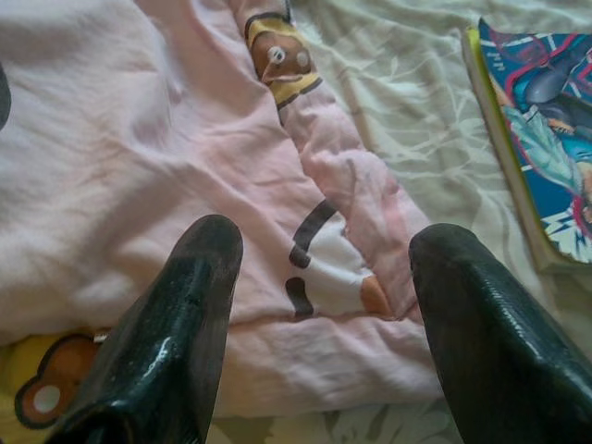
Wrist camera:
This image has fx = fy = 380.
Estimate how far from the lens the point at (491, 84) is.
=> Around 27 centimeters.
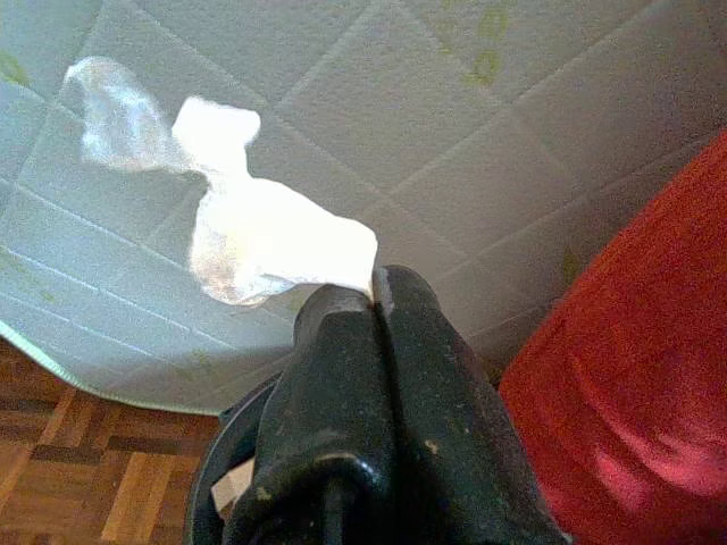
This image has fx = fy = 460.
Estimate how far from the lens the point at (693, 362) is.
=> Around 23 centimeters.
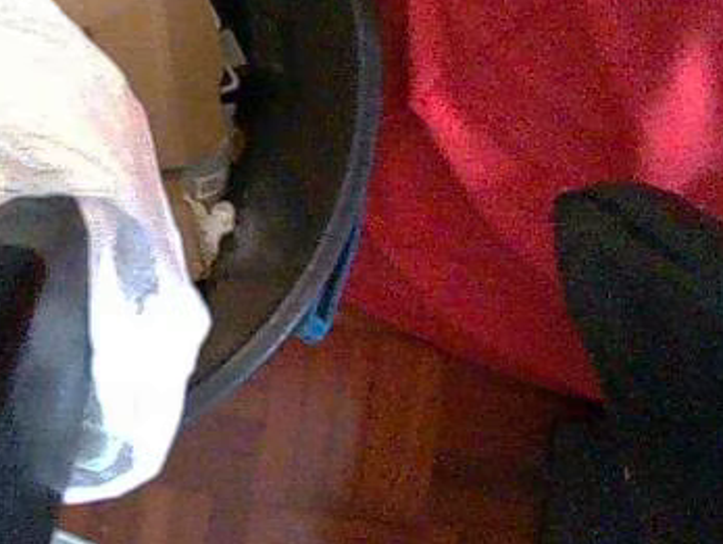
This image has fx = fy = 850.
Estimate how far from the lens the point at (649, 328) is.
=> Around 8 centimeters.
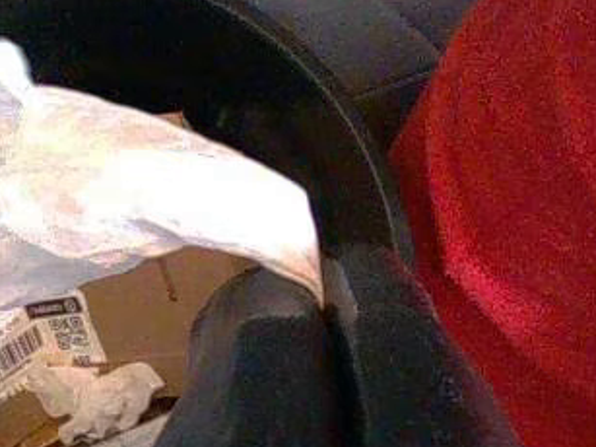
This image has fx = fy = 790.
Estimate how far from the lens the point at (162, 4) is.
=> Around 36 centimeters.
